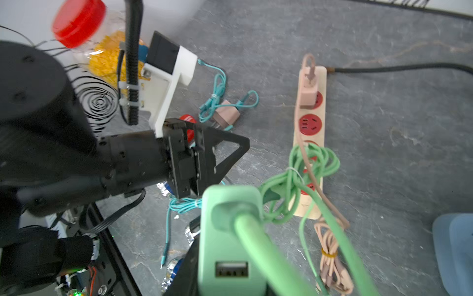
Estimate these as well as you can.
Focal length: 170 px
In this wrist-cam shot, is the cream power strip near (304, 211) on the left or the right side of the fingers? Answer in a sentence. To line up with the cream power strip near (304, 211), the gripper must shift right.
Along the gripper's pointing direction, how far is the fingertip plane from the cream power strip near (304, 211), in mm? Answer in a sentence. Along the gripper's pointing direction, the cream power strip near (304, 211) lies ahead of the fingertips by 116 mm.
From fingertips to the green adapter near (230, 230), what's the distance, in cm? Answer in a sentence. The green adapter near (230, 230) is located 3.6 cm from the end effector's fingertips.
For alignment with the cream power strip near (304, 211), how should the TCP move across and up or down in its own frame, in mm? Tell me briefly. Go 106 mm right and 99 mm down.
